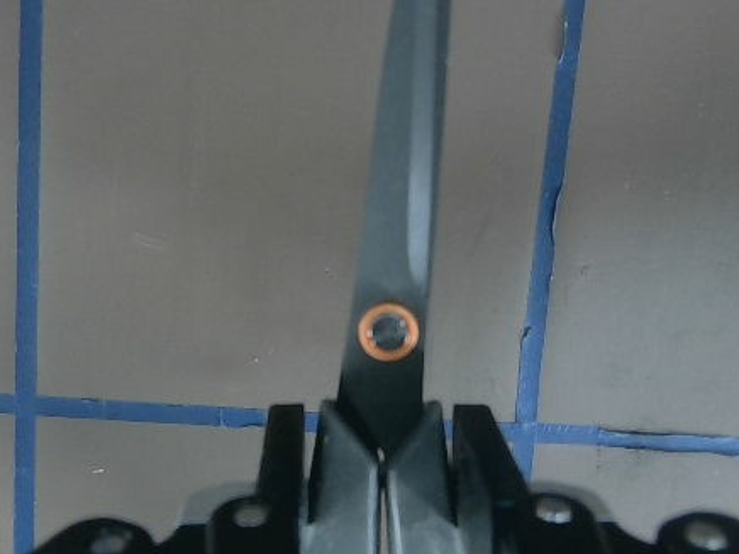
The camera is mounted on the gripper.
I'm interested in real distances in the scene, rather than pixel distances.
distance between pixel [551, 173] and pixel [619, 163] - 3.2 centimetres.
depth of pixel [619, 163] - 37.2 centimetres.
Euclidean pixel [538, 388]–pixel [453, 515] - 25.4 centimetres.
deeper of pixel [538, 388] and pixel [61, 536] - Pixel [538, 388].
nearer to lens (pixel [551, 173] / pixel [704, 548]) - Pixel [704, 548].
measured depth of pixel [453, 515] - 14.3 centimetres.
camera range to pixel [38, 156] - 34.7 centimetres.
